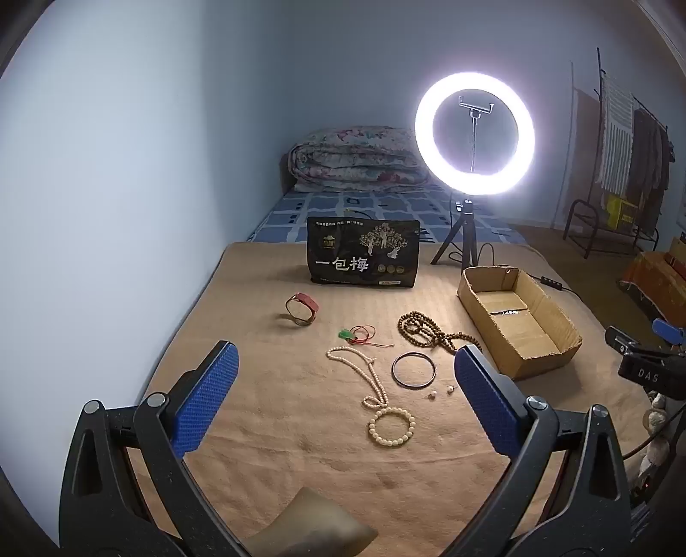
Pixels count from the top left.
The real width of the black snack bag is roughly 0.141 m.
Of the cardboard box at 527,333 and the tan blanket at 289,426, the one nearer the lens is the tan blanket.
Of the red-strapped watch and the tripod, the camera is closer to the red-strapped watch.
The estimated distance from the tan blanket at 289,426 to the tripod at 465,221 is 0.521 m.
